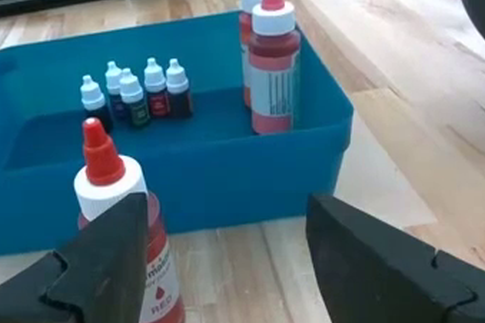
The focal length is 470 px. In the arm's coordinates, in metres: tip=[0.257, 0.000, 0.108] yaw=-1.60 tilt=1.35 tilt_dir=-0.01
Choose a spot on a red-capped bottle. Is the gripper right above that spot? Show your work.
Red-capped bottle: pixel (110, 177)
Where the gripper would land: below the image
Error right in the image ≈ -0.042 m
Error up in the image ≈ 0.056 m
Image right, in the arm's axes = (cos(yaw), sin(yaw)) = (cos(-1.60), sin(-1.60)) = (-0.029, -1.000)
Image up, in the arm's axes = (-sin(yaw), cos(yaw)) = (1.000, -0.029)
Move = error right × image right + error up × image up = -0.042 × (-0.029, -1.000) + 0.056 × (1.000, -0.029) = (0.057, 0.040) m
Goal = tip + move = (0.257, 0.000) + (0.057, 0.040) = (0.314, 0.040) m
Length of the move = √(0.057² + 0.040²) = 0.070 m
Lined up (within 0.02 m)? 0.070 ≥ 0.02, so no
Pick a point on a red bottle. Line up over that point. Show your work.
Red bottle: pixel (275, 36)
Where the gripper would land: below the image
Error right in the image ≈ 0.043 m
Error up in the image ≈ 0.202 m
Image right, in the arm's axes = (cos(yaw), sin(yaw)) = (cos(-1.60), sin(-1.60)) = (-0.029, -1.000)
Image up, in the arm's axes = (-sin(yaw), cos(yaw)) = (1.000, -0.029)
Move = error right × image right + error up × image up = 0.043 × (-0.029, -1.000) + 0.202 × (1.000, -0.029) = (0.201, -0.049) m
Goal = tip + move = (0.257, 0.000) + (0.201, -0.049) = (0.458, -0.049) m
Length of the move = √(0.201² + (-0.049)²) = 0.207 m
Lined up already (within 0.02 m)? 0.207 ≥ 0.02, so no
